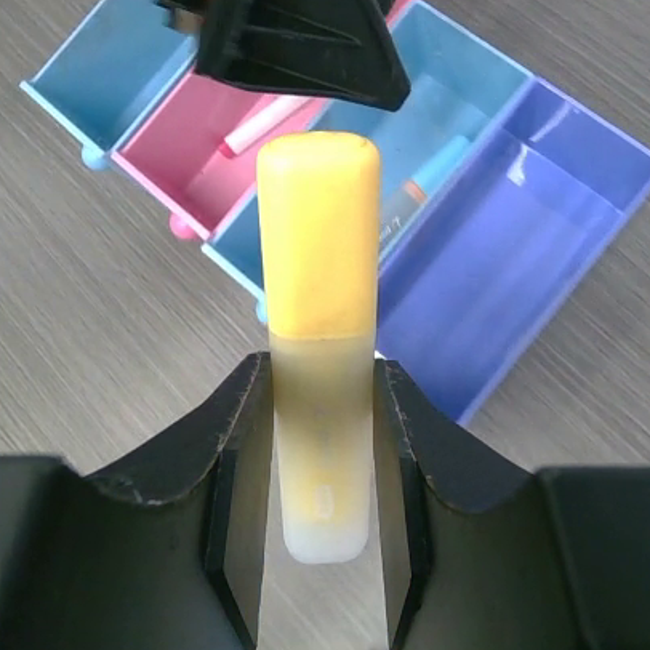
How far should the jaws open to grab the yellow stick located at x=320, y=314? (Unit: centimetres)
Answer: ~2.2cm.
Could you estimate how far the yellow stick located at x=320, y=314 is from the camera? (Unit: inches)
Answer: ~4.9in.
